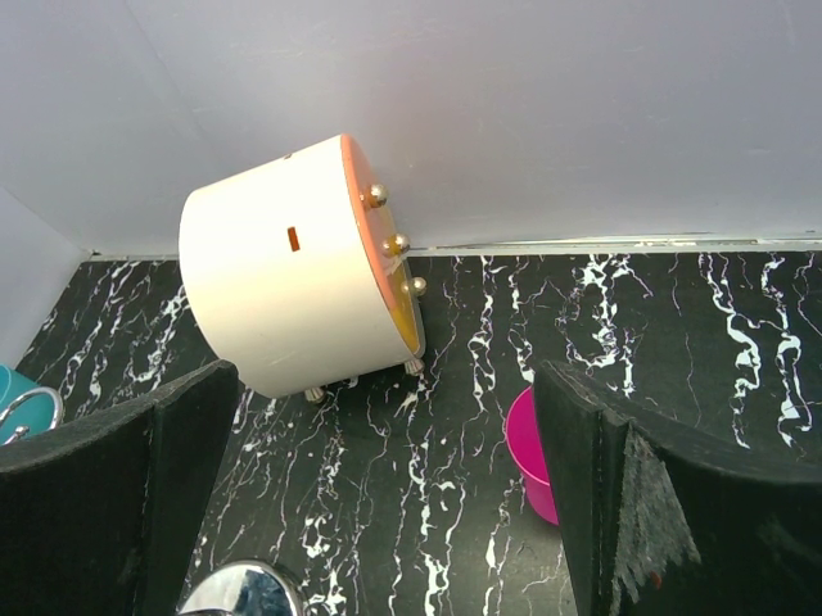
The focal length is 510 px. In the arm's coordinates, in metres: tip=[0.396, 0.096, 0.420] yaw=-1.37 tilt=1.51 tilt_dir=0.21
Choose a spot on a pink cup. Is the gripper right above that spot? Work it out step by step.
Pink cup: pixel (520, 424)
Spot straight below the gripper: (511, 575)
Offset right in the image ≈ 0.031 m
Offset up in the image ≈ 0.083 m
Image right, in the arm's axes = (cos(yaw), sin(yaw)) = (cos(-1.37), sin(-1.37)) = (0.199, -0.980)
Image up, in the arm's axes = (-sin(yaw), cos(yaw)) = (0.980, 0.199)
Move = offset right · image right + offset up · image up = 0.031 · (0.199, -0.980) + 0.083 · (0.980, 0.199) = (0.088, -0.014) m
Target = tip + move = (0.396, 0.096) + (0.088, -0.014) = (0.484, 0.082) m
Length of the move = √(0.088² + (-0.014)²) = 0.089 m
Lined up (within 0.02 m)? 0.089 ≥ 0.02, so no
